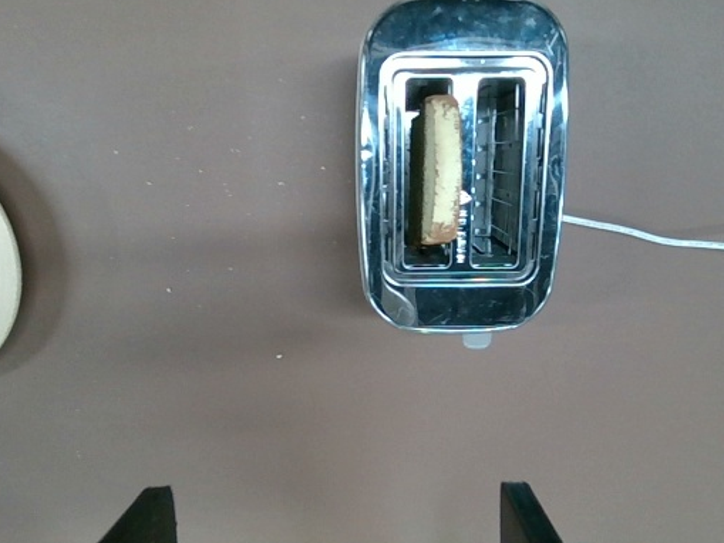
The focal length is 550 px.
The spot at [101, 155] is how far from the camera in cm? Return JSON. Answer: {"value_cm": 59.1}
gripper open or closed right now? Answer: Open, jaws wide apart
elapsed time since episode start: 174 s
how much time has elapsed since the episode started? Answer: 174 s have elapsed since the episode started.
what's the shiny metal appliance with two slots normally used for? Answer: It's normally used for toasting slices of bread.
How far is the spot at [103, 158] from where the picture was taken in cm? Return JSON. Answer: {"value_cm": 59.2}
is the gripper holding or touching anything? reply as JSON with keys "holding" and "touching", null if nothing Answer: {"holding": null, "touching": null}
